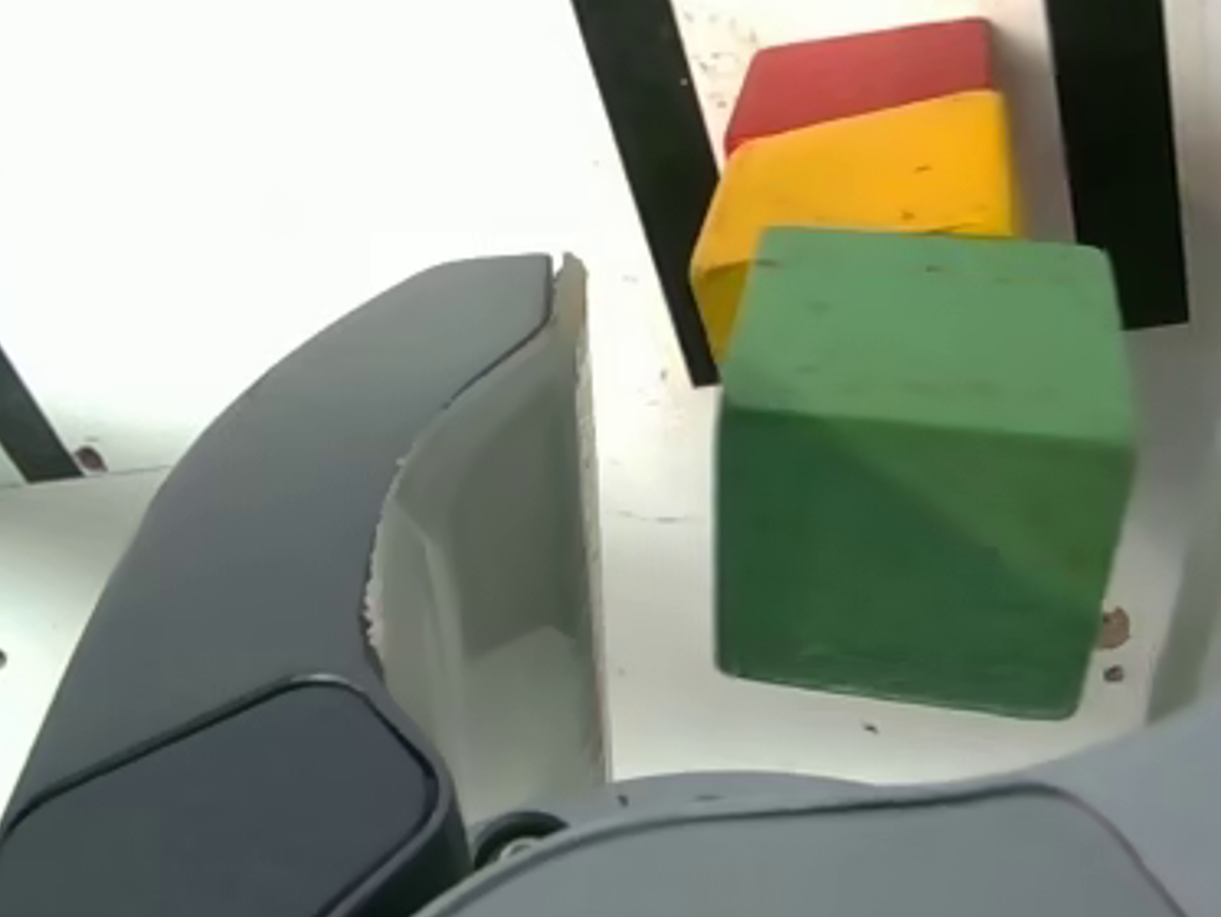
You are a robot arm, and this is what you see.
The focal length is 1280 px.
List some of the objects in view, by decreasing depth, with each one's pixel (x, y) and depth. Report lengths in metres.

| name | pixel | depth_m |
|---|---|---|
| red cube | [783, 90] | 0.209 |
| yellow cube | [937, 165] | 0.171 |

